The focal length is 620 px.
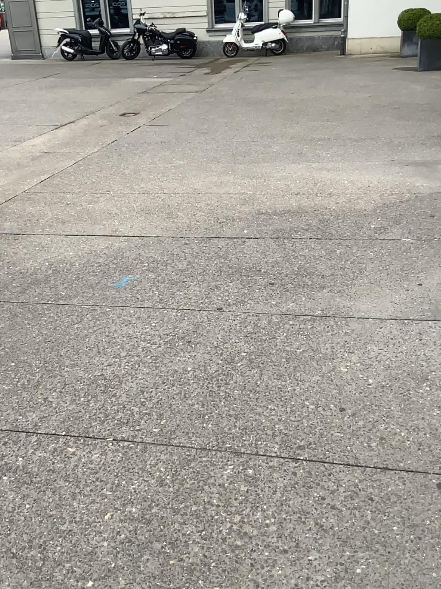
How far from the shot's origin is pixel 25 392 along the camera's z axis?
2780 millimetres

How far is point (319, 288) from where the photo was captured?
3.55 meters

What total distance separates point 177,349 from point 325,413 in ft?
2.81

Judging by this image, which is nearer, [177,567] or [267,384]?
[177,567]

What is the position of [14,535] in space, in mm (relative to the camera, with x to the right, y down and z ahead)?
(-670, 781, 2033)

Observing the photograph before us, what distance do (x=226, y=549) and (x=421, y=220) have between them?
3.14 metres

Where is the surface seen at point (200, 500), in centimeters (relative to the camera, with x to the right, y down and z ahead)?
(-7, 70, 212)

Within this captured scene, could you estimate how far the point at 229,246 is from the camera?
423 centimetres

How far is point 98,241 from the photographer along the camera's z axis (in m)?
4.51

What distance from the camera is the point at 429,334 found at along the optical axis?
9.79 ft

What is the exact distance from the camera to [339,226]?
4419 millimetres

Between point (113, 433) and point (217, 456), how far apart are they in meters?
0.45

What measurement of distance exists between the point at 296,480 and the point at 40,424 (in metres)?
1.08

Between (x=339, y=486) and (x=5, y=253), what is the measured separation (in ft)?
10.4

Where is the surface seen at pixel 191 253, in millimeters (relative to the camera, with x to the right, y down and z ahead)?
(-196, -281, 4185)

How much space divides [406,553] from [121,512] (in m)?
0.91

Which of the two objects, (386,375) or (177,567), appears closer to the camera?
(177,567)

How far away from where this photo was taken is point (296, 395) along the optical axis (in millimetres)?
2621

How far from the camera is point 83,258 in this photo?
422cm

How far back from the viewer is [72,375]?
2.88 meters
